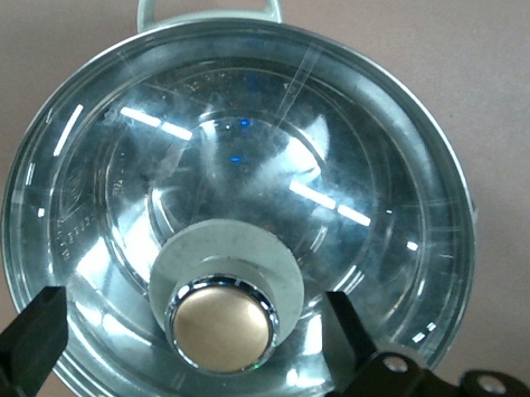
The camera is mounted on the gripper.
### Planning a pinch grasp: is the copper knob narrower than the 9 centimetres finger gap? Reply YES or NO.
YES

